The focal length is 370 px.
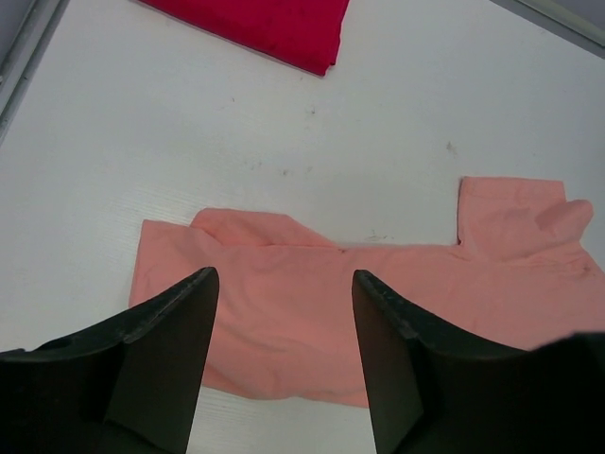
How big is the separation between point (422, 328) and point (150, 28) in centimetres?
45.2

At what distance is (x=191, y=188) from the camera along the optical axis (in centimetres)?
39.4

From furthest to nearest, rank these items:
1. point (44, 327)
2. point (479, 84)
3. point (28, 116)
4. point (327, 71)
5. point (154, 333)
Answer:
1. point (479, 84)
2. point (327, 71)
3. point (28, 116)
4. point (44, 327)
5. point (154, 333)

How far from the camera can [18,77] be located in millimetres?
375

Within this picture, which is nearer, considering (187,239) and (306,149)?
(187,239)

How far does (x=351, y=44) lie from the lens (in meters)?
0.471

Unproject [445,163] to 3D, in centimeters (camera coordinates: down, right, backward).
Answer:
(-9.1, 19.2, -48.0)

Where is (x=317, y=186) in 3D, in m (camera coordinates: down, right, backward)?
(-0.053, 0.021, -0.430)

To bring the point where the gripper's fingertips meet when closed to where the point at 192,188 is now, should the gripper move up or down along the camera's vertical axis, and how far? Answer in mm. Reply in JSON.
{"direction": "up", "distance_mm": 64}

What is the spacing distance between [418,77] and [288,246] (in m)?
0.292

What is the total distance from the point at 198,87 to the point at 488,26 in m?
0.432

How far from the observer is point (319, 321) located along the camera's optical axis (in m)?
0.403

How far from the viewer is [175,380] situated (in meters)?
0.096

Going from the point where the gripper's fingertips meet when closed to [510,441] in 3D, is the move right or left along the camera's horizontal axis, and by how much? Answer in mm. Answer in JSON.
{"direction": "right", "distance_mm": 33}

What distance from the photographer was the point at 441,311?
0.439 metres

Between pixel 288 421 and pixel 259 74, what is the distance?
38.8 centimetres

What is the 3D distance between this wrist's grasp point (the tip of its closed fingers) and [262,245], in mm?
257

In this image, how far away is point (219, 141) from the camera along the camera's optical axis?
1.343 feet

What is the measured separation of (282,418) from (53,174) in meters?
0.338

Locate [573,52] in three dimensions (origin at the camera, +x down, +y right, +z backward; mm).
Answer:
(-282, 429, -571)

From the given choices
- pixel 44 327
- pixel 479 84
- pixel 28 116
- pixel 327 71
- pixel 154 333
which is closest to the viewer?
pixel 154 333

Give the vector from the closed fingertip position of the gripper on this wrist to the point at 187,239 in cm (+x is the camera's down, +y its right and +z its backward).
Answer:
(-1.0, -10.9, -23.1)

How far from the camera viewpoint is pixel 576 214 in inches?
20.48

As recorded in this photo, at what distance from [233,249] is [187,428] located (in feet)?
0.948

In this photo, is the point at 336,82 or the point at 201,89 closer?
the point at 201,89

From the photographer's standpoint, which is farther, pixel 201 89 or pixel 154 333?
pixel 201 89

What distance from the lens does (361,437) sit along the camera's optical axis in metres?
0.398
